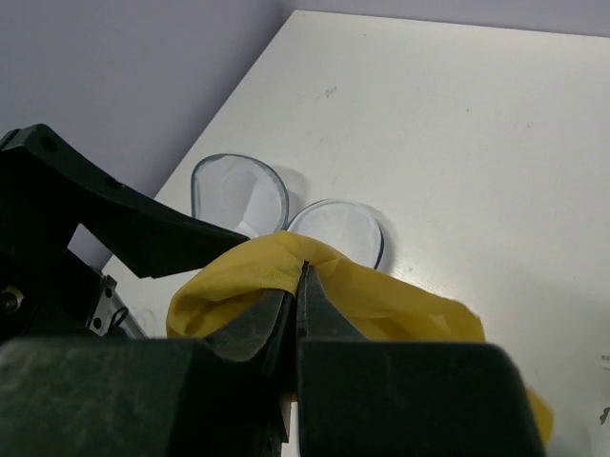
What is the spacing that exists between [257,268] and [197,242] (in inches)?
3.35

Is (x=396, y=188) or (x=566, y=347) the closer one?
(x=566, y=347)

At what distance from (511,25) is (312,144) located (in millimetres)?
338

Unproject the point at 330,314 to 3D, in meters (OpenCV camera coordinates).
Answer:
(0.004, 0.022, 0.094)

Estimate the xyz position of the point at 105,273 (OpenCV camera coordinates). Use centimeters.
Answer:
(-42.2, 9.6, 75.8)

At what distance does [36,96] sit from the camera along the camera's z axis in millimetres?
612

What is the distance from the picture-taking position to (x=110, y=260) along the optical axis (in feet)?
2.522

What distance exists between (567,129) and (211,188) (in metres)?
0.477

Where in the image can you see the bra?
[400,300]

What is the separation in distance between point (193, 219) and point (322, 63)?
58.8 centimetres

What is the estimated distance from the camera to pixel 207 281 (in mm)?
138

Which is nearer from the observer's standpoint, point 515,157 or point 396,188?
point 515,157

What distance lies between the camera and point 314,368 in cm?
3.3

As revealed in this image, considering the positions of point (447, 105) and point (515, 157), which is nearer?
point (515, 157)

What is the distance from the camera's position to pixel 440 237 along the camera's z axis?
1.502ft

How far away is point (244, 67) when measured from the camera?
0.848 m

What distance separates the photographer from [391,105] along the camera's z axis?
583mm

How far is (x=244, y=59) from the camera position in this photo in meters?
0.842
